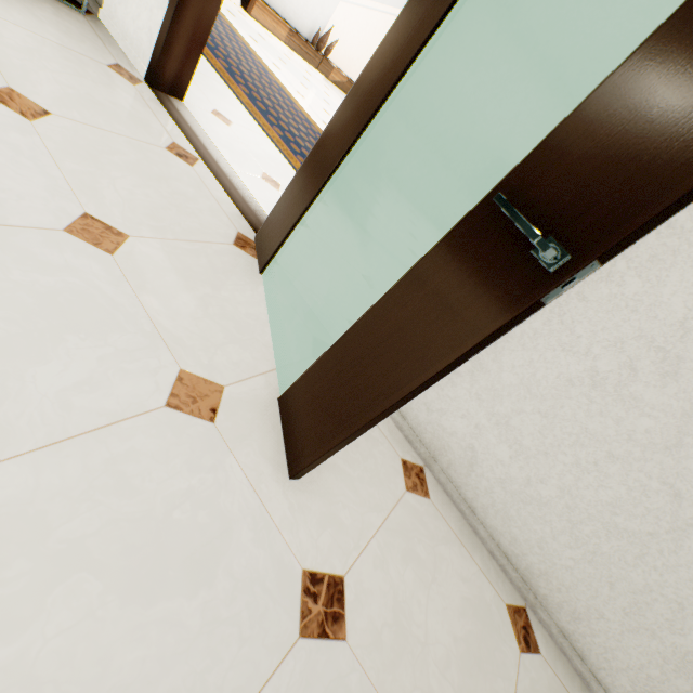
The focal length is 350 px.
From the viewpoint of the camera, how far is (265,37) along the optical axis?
719cm

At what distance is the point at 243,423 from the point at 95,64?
7.89 feet

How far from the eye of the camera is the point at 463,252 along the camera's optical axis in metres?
0.87

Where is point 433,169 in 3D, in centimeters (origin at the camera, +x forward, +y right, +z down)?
(150, 38, -76)

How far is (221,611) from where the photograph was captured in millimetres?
853

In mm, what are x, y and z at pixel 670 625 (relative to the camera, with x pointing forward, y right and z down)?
(1340, 1254, 1078)

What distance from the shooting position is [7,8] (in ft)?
5.98

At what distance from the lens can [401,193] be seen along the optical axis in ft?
5.21

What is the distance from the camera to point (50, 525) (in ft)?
2.46

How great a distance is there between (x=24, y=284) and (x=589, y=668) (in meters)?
2.63

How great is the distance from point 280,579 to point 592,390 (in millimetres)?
1287

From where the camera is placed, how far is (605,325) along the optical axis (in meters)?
1.28

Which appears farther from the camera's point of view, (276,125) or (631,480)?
(276,125)

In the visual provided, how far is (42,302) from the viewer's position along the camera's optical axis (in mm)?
1024

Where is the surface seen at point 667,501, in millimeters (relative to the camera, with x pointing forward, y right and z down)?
(1276, 1183, 572)

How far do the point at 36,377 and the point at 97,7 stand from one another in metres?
3.11

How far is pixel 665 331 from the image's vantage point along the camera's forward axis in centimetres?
119

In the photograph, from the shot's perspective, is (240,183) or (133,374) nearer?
(133,374)

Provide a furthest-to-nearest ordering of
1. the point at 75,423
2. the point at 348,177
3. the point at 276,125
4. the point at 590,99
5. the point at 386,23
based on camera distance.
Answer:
the point at 386,23, the point at 276,125, the point at 348,177, the point at 75,423, the point at 590,99

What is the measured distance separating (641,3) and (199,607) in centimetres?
214

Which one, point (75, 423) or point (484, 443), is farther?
point (484, 443)

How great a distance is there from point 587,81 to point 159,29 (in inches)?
99.1

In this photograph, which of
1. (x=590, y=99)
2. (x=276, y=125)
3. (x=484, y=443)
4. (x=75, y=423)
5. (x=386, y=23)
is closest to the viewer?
(x=590, y=99)
